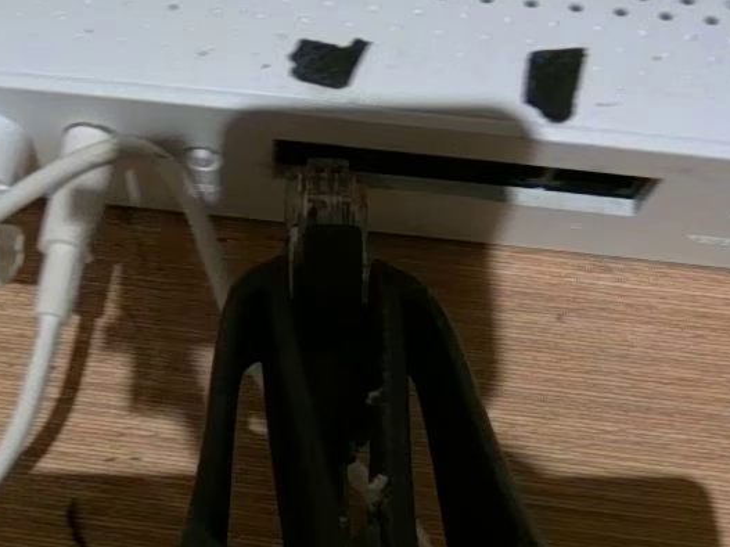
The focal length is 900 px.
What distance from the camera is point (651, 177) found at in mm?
140

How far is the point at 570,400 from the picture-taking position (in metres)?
0.15

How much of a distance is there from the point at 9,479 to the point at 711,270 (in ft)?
0.40

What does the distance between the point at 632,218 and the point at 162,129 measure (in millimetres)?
73

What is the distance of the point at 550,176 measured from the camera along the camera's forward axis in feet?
0.47

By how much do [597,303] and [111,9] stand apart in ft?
0.30

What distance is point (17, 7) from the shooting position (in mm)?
128

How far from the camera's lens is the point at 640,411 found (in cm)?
15.0

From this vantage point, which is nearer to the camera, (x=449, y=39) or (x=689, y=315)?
(x=449, y=39)

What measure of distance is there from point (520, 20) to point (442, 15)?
11mm

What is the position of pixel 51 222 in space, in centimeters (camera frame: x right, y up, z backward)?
(-4.6, 0.8, -12.7)

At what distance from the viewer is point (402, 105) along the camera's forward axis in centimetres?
12.7

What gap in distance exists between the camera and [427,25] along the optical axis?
132mm

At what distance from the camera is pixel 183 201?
5.55 inches

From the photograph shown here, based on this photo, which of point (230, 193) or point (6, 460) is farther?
point (230, 193)

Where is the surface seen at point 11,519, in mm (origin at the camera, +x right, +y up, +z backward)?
(-55, -38, -131)

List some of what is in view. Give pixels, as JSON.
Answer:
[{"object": "ethernet cable", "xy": [327, 215]}]
